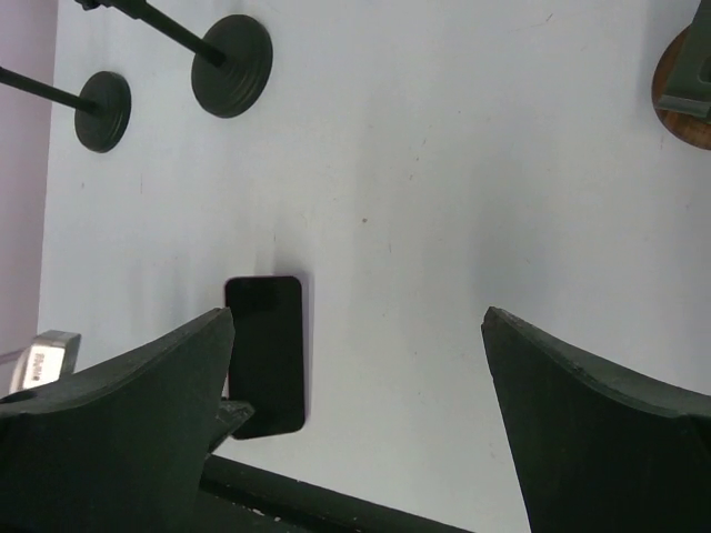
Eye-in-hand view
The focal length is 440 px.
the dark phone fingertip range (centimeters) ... 29
